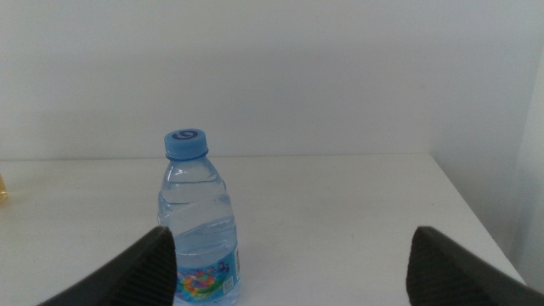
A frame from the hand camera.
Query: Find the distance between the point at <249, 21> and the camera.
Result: 57.6 centimetres
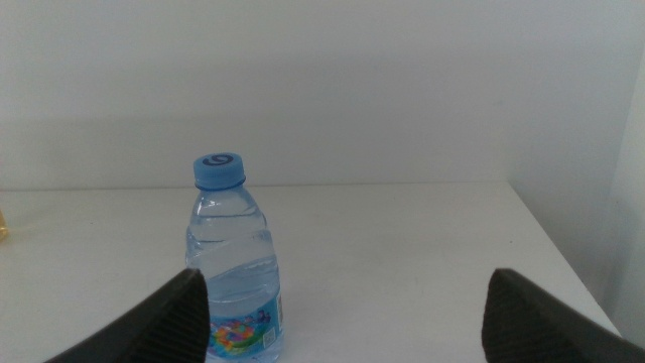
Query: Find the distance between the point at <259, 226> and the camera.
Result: 32.2 centimetres
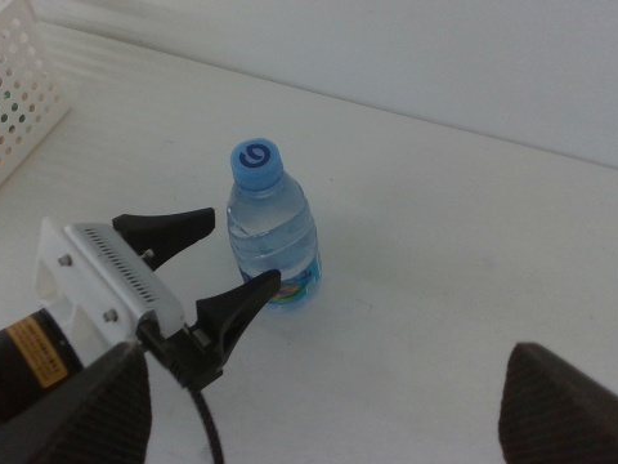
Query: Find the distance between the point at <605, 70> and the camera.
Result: 48.0 centimetres
